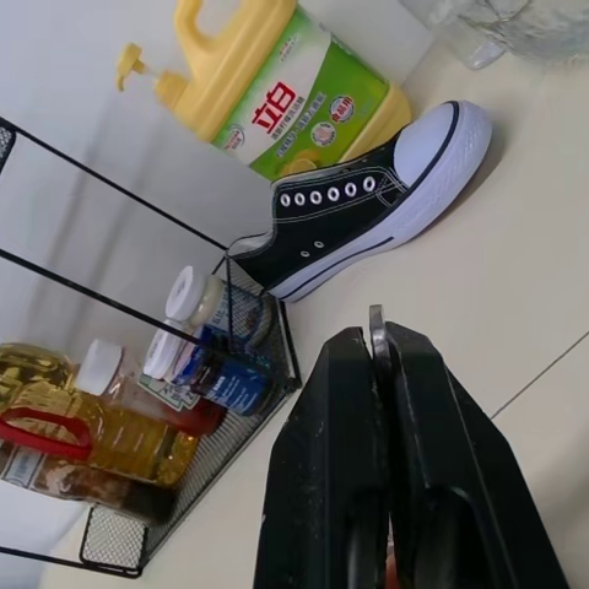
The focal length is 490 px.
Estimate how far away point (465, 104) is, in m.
0.328
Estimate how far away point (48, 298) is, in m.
0.605
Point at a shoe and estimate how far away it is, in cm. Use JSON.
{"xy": [342, 214], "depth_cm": 39.0}
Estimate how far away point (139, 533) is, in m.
0.531
